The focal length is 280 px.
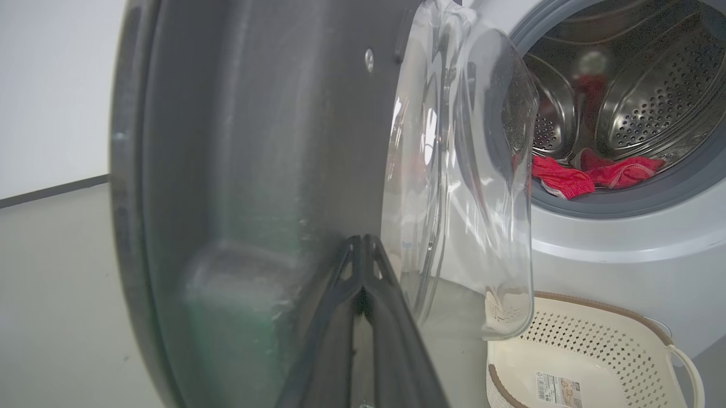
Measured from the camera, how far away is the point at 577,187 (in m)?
0.471

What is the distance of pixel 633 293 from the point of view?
47.9cm

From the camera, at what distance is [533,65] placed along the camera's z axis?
670mm

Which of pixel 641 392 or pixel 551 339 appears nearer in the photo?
pixel 641 392

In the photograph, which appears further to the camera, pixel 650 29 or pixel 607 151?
pixel 607 151

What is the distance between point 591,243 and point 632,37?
0.458 m

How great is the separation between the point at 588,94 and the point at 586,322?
0.529m

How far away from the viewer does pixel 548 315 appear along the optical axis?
56.9cm

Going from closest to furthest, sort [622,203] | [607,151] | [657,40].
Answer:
[622,203] < [657,40] < [607,151]

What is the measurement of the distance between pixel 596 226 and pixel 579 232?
0.089ft

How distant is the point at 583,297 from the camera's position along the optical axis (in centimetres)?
53.5

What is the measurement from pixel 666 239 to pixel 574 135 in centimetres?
38.4

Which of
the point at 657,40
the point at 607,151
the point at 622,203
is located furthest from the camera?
the point at 607,151

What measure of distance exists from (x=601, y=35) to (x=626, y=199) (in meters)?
0.405

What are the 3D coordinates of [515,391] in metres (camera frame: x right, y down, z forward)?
(0.305, 0.347, 0.547)

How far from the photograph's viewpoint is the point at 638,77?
0.575 m

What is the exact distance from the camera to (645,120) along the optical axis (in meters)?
0.611

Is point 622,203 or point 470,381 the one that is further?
point 470,381

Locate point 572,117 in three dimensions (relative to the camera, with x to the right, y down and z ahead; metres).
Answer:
(0.530, -0.263, 0.684)

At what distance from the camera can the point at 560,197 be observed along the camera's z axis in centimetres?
48.2

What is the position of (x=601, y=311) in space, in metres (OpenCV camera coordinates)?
(0.459, 0.177, 0.518)

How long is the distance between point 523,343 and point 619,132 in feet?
1.837

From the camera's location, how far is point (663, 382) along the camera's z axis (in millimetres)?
437
